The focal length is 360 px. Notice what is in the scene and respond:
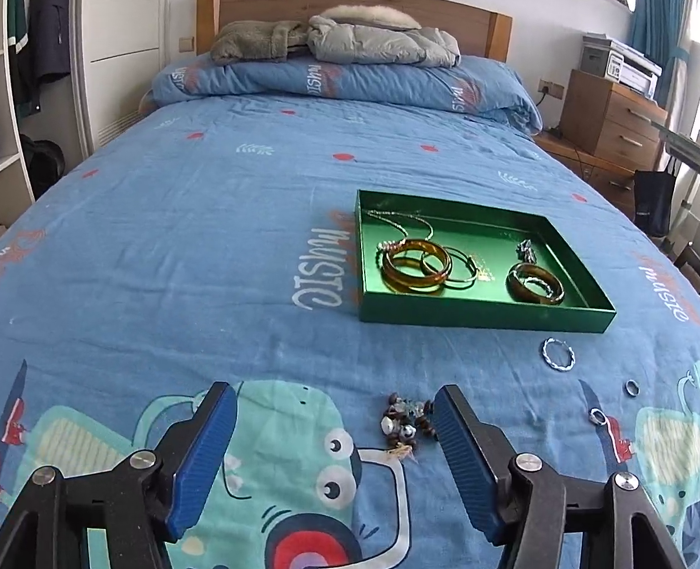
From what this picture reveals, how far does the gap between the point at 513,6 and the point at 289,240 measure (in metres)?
1.90

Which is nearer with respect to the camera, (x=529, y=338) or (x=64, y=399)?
(x=64, y=399)

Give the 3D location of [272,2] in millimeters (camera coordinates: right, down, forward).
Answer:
(-353, -1352, 1312)

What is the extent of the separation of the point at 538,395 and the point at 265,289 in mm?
278

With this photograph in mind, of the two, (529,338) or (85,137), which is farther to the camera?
(85,137)

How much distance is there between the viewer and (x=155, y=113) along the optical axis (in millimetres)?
1026

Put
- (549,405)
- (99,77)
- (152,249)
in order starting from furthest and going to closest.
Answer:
(99,77)
(152,249)
(549,405)

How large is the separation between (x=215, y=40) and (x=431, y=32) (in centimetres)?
86.8

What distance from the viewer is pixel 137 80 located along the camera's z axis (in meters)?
1.29

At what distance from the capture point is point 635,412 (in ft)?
0.87

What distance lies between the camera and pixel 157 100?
109.9 centimetres

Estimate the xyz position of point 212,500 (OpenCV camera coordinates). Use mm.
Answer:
(-92, 146, 200)

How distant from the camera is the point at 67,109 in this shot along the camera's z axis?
966 millimetres

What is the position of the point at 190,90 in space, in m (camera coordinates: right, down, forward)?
(-0.583, -0.726, 1.110)

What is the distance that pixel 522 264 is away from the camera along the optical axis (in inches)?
16.31

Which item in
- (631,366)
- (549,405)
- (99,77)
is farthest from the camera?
(99,77)

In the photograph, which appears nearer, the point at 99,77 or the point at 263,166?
the point at 263,166

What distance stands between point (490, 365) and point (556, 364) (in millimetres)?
76

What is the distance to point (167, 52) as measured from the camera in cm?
146.1

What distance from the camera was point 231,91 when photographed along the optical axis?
1151 millimetres

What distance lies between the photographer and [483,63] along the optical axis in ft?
4.29

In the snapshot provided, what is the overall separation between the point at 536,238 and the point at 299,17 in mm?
1567

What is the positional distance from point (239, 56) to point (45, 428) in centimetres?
131.3
